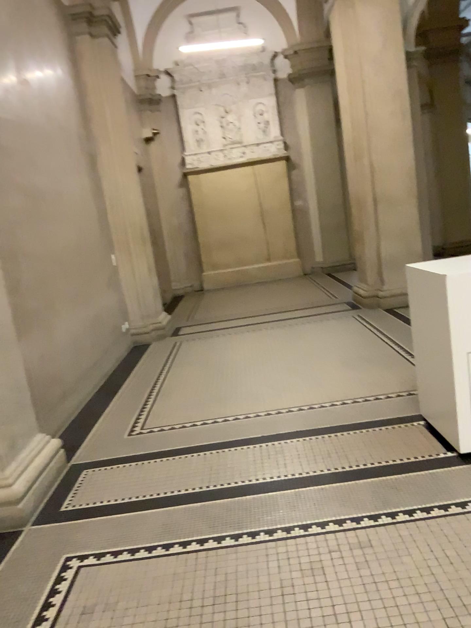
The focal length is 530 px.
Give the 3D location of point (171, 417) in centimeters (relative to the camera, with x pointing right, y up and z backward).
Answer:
(-50, -81, -406)

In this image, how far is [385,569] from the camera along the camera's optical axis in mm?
2055

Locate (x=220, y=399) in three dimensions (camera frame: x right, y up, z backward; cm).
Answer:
(-13, -71, -429)

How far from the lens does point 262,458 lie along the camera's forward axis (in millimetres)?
3174

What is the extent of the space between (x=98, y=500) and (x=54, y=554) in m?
0.46

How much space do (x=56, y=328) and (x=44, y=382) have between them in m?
0.57

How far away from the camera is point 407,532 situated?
224 centimetres

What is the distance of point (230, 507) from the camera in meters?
2.64

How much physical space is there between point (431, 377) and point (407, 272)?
622mm

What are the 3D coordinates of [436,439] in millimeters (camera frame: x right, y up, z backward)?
(1147, -728, -3016)

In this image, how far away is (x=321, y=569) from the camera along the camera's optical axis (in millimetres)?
2109

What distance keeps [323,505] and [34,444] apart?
5.81 ft

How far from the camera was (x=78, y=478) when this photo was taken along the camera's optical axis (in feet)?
10.6

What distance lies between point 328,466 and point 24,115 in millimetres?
3612

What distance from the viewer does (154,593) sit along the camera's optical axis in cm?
212

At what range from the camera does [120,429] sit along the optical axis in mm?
3969

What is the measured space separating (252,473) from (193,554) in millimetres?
743

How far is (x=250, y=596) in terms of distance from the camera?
2037 millimetres
